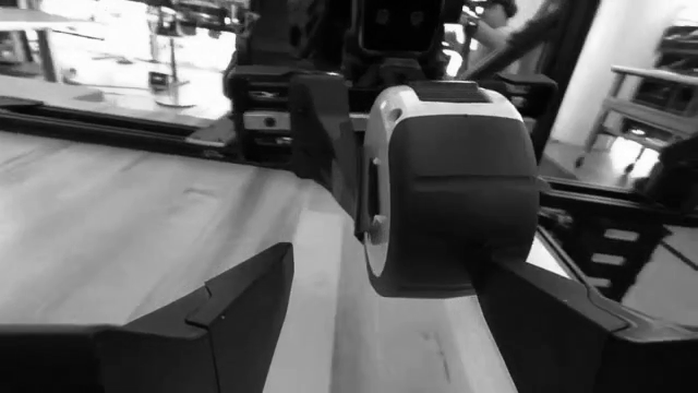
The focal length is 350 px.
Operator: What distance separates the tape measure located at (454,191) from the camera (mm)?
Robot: 98
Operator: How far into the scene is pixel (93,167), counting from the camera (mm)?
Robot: 405
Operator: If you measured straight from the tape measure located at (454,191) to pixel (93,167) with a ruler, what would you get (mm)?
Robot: 451
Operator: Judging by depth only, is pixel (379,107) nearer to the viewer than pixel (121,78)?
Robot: yes
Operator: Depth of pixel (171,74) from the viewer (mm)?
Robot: 3552
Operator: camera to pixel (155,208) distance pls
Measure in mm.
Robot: 349
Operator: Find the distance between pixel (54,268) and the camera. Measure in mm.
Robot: 259
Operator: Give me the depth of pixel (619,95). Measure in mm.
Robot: 3350
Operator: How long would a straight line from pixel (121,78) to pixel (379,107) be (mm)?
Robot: 4188
